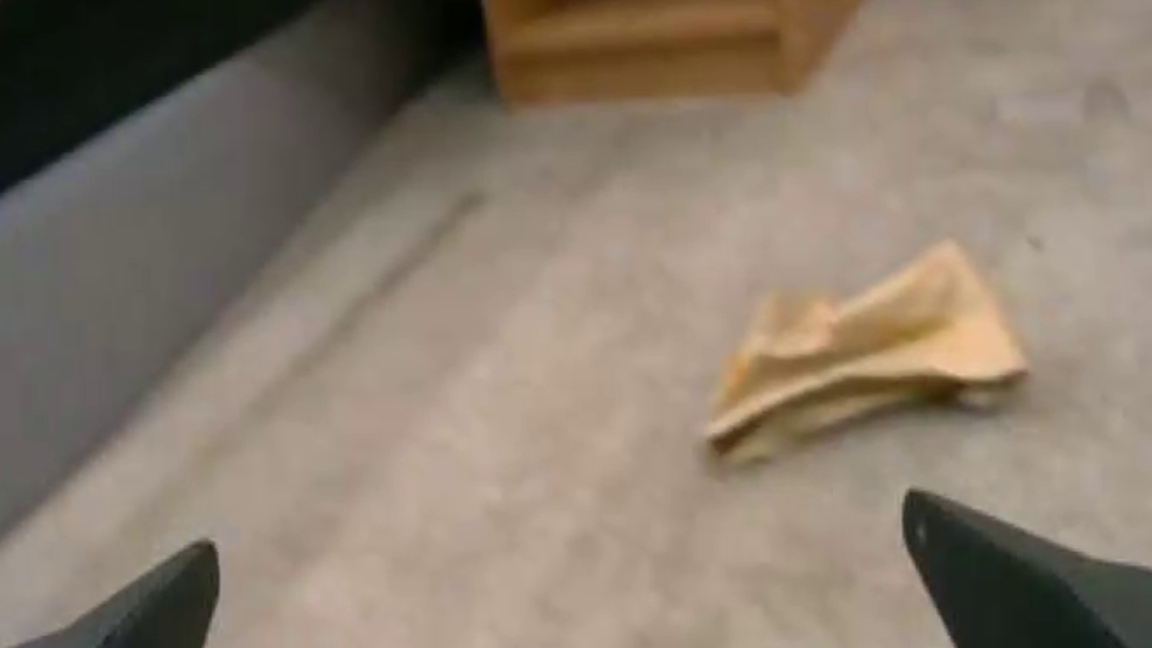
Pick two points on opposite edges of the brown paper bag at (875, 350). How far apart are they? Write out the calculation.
True span ≈ 16.8 cm
Edges: (716, 399), (1001, 312)
Apparent span = √((1001 - 716)² + (399 - 312)²) = 298 px
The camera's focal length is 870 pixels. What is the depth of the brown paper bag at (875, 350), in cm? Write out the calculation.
Depth = focal length · true span / apparent span = 870 · 16.8 / 298 = 49.0 cm
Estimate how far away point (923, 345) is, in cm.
51.0
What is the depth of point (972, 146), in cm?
73.4
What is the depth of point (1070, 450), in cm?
47.1
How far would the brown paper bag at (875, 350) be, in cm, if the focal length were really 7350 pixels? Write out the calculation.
Depth = focal length · true span / apparent span = 7350 · 16.8 / 298 = 414.4 cm
